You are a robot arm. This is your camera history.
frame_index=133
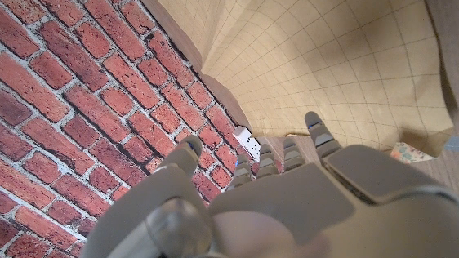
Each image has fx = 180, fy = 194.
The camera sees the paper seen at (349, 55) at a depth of 17.9cm.
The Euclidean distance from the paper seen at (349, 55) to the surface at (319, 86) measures 6.3cm.
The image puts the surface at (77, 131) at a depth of 57.2cm.
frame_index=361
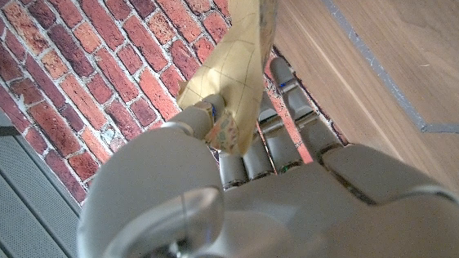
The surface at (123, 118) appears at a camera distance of 61.7cm.
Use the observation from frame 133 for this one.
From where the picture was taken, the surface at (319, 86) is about 23.9cm away.
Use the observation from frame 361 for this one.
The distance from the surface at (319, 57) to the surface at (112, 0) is 65.0cm.
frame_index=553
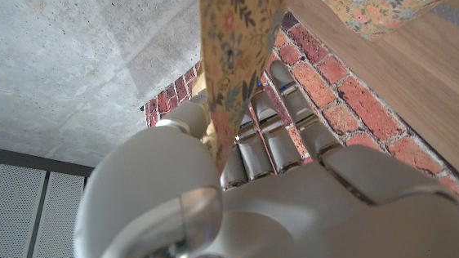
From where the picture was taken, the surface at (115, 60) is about 88.6cm away.
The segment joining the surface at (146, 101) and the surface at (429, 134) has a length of 118.8cm.
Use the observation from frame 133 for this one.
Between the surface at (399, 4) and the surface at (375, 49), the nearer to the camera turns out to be the surface at (399, 4).
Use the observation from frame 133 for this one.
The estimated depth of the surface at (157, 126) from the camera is 64.5cm.
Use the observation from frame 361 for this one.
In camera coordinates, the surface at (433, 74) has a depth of 22.3cm.
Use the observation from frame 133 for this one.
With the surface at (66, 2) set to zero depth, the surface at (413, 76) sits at -38.7cm.
